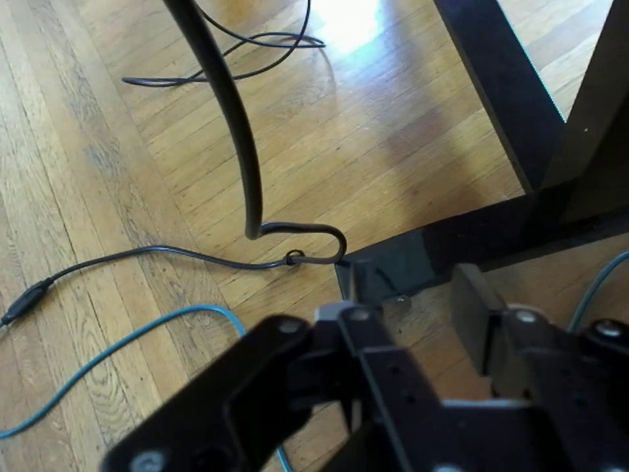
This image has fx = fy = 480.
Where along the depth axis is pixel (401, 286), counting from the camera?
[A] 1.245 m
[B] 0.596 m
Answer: B
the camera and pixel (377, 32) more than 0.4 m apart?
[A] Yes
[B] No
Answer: A
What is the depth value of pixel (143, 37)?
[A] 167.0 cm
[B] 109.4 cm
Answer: B
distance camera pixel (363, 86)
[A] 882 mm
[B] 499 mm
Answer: A
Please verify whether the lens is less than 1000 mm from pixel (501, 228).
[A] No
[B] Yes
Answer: B
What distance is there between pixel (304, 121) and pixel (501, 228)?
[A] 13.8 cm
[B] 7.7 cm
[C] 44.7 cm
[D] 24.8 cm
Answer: C
